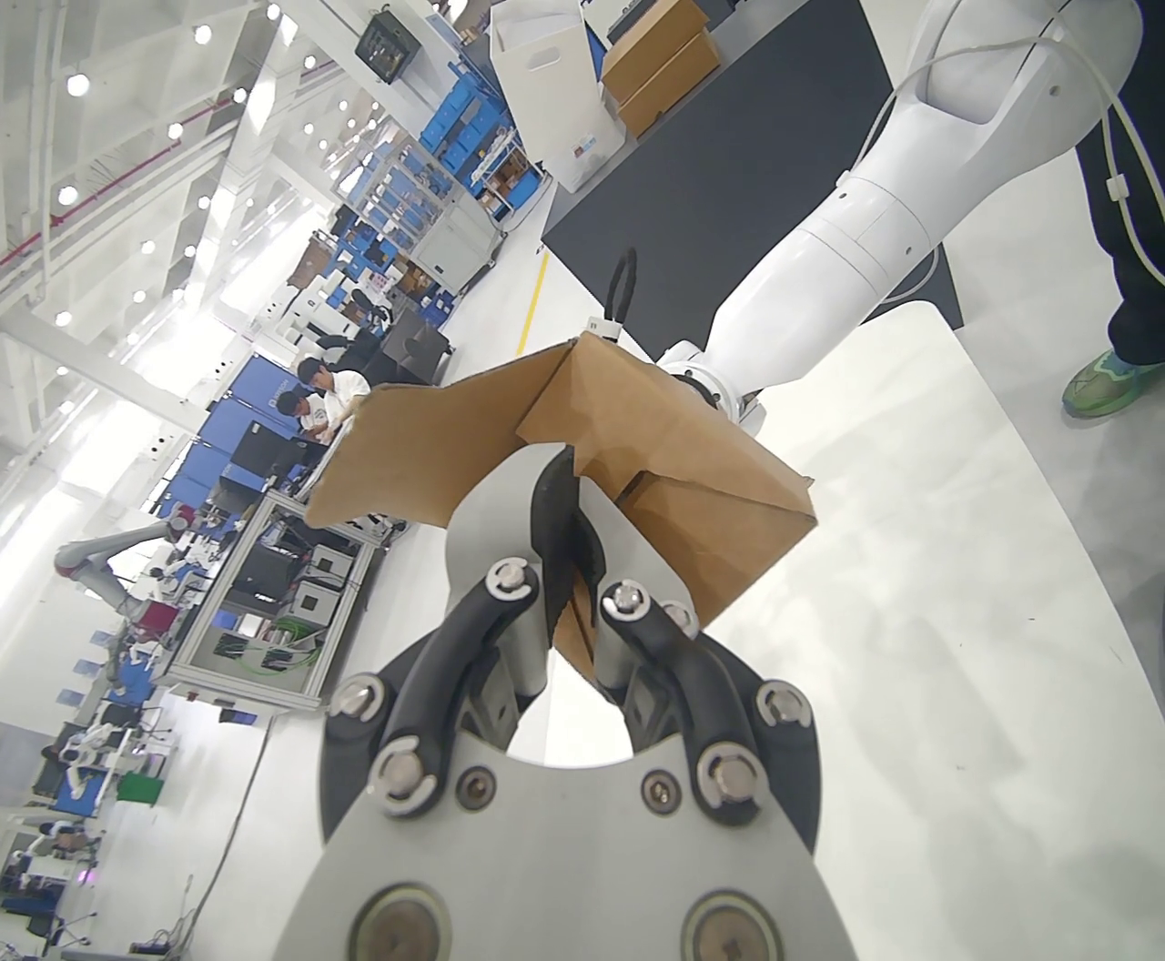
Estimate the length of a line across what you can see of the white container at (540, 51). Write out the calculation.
Actual span ≈ 19.8 cm
Edges: (500, 85), (592, 64)
Span in the image = √((592 − 500)² + (85 − 64)²) = 94 px
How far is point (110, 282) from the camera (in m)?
5.600
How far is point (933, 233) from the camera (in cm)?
27.9
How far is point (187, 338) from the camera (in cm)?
621.2
